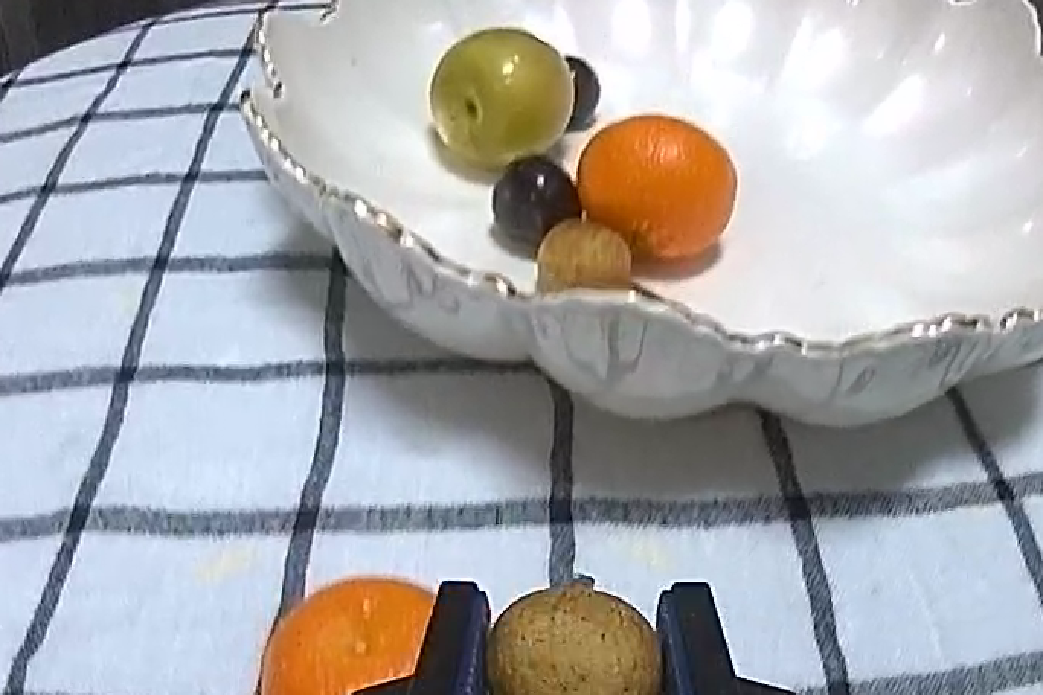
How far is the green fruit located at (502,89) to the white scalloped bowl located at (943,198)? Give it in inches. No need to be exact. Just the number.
6

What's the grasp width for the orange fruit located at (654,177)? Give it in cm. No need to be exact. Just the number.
5

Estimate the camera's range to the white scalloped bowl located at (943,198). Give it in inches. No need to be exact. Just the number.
12

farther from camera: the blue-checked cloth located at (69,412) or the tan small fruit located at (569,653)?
blue-checked cloth

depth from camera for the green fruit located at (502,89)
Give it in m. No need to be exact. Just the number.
0.29

